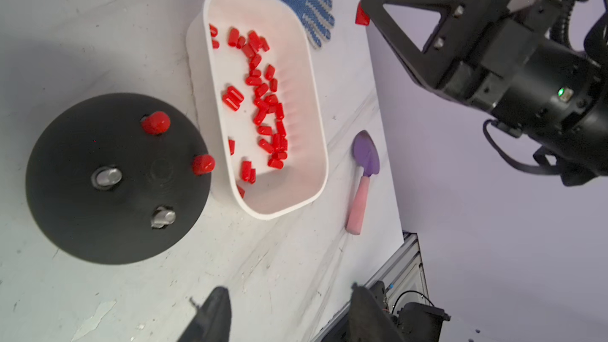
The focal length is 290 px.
Lining up the fingers on the red cap near (156,123) means moving them 3.3 inches to the left and 0.8 inches up.
The forward distance from the fingertips along the tool axis to the red cap near (156,123) is 3.8 inches.
